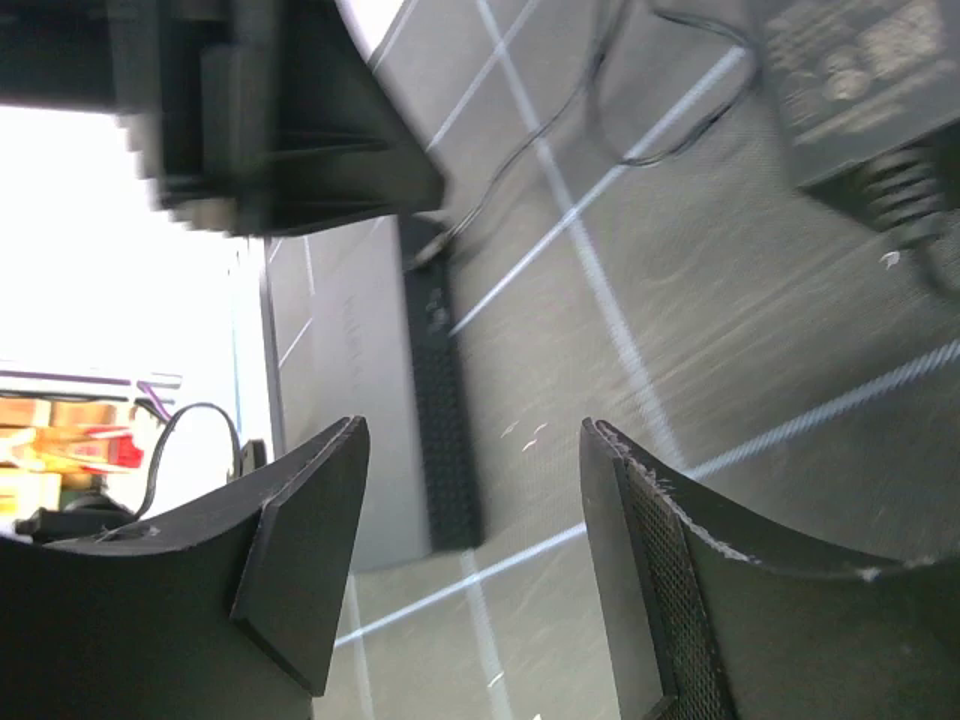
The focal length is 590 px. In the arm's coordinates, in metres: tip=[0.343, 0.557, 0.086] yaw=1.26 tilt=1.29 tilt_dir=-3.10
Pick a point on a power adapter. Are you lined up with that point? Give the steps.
Power adapter: pixel (861, 74)
Where the gripper would land if it went straight down: (622, 447)
Error right in the image ≈ 0.091 m
Error up in the image ≈ 0.056 m
Image right, in the arm's axes = (cos(yaw), sin(yaw)) = (cos(1.26), sin(1.26)) = (0.306, 0.952)
Image up, in the arm's axes = (-sin(yaw), cos(yaw)) = (-0.952, 0.306)
Move = error right × image right + error up × image up = 0.091 × (0.306, 0.952) + 0.056 × (-0.952, 0.306) = (-0.025, 0.104) m
Goal = tip + move = (0.343, 0.557) + (-0.025, 0.104) = (0.318, 0.661) m
Distance to move = √((-0.025)² + 0.104²) = 0.107 m
Lined up (within 0.02 m)? 0.107 ≥ 0.02, so no
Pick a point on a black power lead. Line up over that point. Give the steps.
Black power lead: pixel (602, 45)
Where the gripper would land if it went straight down: (622, 447)
Error right in the image ≈ 0.006 m (measured parallel to the ground, though from here the point appears left of the landing spot)
Error up in the image ≈ 0.146 m
Image right, in the arm's axes = (cos(yaw), sin(yaw)) = (cos(1.26), sin(1.26)) = (0.306, 0.952)
Image up, in the arm's axes = (-sin(yaw), cos(yaw)) = (-0.952, 0.306)
Move = error right × image right + error up × image up = 0.006 × (0.306, 0.952) + 0.146 × (-0.952, 0.306) = (-0.137, 0.050) m
Goal = tip + move = (0.343, 0.557) + (-0.137, 0.050) = (0.206, 0.607) m
Distance to move = √((-0.137)² + 0.050²) = 0.146 m
Lined up before the move (within 0.02 m)? 0.146 ≥ 0.02, so no
